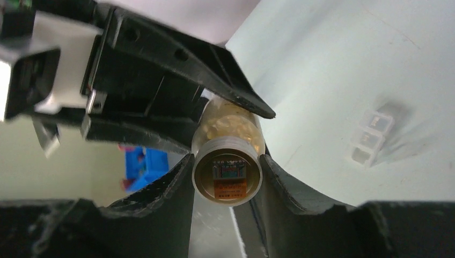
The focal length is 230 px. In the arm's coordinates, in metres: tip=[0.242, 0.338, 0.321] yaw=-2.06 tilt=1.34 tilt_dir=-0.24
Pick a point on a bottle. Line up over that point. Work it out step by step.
Bottle: pixel (228, 144)
Going straight down, the gripper lands at: (375, 187)
Error right in the picture ≈ 0.019 m, ignoring height (the point only appears left of the landing spot because of the viewpoint)
Error up in the picture ≈ 0.001 m
Picture right, in the arm's axes = (cos(yaw), sin(yaw)) = (cos(-2.06), sin(-2.06)) = (-0.470, -0.883)
Picture up, in the arm's axes = (-sin(yaw), cos(yaw)) = (0.883, -0.470)
Move = error right × picture right + error up × picture up = 0.019 × (-0.470, -0.883) + 0.001 × (0.883, -0.470) = (-0.008, -0.017) m
New position = tip + move = (0.242, 0.338) + (-0.008, -0.017) = (0.234, 0.321) m
Distance to move = √((-0.008)² + (-0.017)²) = 0.019 m
Lined up already (within 0.02 m)? 0.019 < 0.02, so yes
